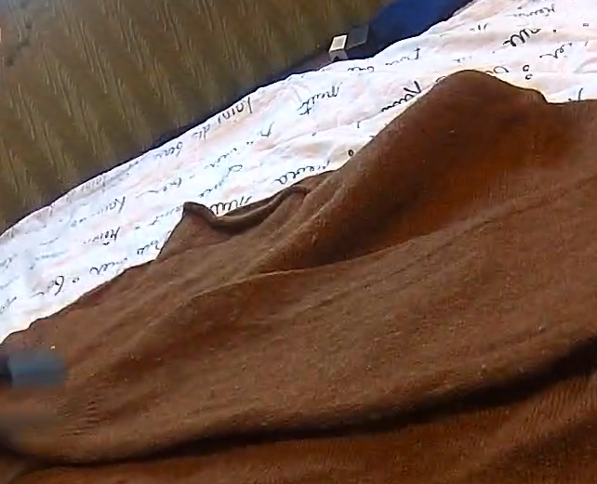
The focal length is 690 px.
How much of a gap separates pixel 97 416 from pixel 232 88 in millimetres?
1111

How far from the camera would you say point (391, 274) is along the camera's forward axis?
9.98 inches

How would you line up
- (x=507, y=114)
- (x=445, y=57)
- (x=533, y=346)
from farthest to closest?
(x=445, y=57), (x=507, y=114), (x=533, y=346)

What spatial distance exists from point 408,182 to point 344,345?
0.309ft

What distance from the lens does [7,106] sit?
1144mm

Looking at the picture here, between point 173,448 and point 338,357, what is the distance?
0.207ft

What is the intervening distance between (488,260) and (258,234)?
0.184 m

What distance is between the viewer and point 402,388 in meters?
0.185

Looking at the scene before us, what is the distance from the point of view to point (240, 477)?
19.0 cm

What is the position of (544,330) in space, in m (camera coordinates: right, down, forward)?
(0.064, 0.021, 0.172)

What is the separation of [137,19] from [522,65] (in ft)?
3.139

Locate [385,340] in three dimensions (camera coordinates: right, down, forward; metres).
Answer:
(0.027, 0.030, 0.214)

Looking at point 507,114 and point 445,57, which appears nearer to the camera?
point 507,114

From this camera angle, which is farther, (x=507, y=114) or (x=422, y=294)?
(x=507, y=114)

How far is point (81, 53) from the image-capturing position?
1193 millimetres

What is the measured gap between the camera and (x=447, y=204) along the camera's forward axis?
0.915 feet

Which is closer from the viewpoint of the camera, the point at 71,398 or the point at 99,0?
the point at 71,398

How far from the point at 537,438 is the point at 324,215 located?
165 millimetres

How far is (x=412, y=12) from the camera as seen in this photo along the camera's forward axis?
1033mm

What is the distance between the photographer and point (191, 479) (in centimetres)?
20.1

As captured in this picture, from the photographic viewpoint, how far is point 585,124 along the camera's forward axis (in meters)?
0.280

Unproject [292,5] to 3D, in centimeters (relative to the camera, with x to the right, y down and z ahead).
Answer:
(-0.7, -48.7, 136.3)

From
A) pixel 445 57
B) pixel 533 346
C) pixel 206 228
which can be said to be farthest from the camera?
pixel 445 57
